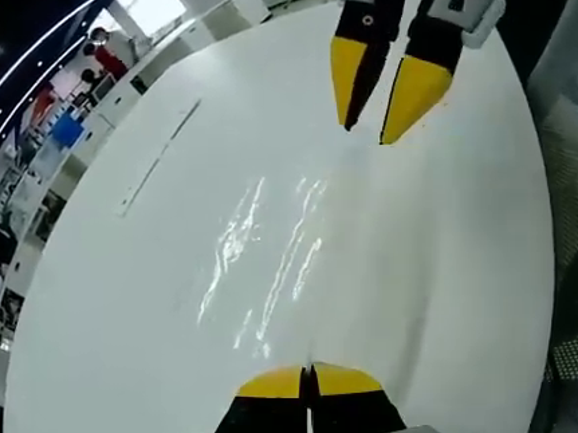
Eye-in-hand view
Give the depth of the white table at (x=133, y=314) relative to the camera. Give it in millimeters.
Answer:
303mm
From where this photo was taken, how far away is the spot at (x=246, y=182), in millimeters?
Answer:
329mm
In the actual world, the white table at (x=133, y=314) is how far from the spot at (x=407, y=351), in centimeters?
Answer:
31.2cm
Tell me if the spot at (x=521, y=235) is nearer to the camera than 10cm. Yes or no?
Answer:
no
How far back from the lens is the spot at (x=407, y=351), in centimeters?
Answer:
16.1cm
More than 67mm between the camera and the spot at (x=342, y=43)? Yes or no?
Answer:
yes
